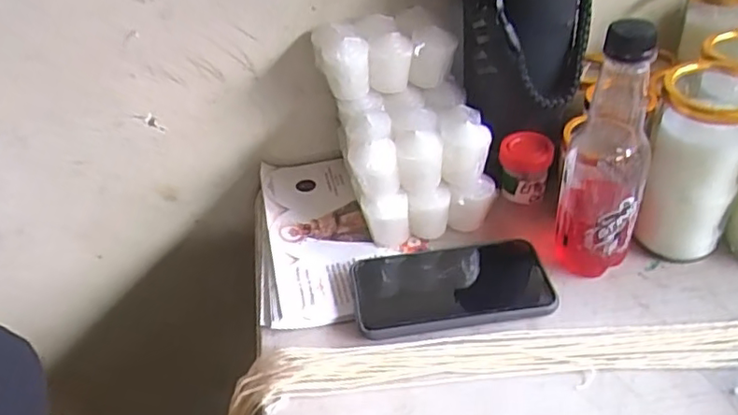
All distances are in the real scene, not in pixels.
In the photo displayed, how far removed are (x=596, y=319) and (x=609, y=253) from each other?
0.05 metres

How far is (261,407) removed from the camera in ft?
1.41

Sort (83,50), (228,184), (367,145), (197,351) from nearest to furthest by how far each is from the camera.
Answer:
(367,145) < (83,50) < (228,184) < (197,351)

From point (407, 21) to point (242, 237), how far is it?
1.008ft

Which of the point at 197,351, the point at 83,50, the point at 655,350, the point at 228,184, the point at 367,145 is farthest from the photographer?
the point at 197,351

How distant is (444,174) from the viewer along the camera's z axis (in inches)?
19.91

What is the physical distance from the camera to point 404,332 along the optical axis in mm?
456

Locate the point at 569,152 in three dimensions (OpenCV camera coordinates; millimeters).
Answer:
(153, -42, 464)

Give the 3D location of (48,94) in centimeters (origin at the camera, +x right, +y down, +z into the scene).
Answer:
(-30.0, -10.5, 57.1)

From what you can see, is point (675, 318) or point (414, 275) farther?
point (414, 275)

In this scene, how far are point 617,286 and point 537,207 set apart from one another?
0.10 meters

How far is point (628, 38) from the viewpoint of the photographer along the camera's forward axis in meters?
0.38

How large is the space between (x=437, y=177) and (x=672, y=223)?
18.7cm

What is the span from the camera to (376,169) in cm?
49.4

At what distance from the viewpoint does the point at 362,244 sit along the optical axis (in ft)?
1.80

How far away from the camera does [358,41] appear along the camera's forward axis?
52.4cm

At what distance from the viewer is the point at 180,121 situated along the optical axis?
0.61 m

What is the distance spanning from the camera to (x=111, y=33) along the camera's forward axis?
55.4 cm

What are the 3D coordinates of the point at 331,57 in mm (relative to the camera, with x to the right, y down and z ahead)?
(-32, -128, 521)

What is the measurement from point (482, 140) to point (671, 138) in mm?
140

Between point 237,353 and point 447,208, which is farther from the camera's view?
point 237,353

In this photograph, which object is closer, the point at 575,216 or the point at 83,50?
the point at 575,216

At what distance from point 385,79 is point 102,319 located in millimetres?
480
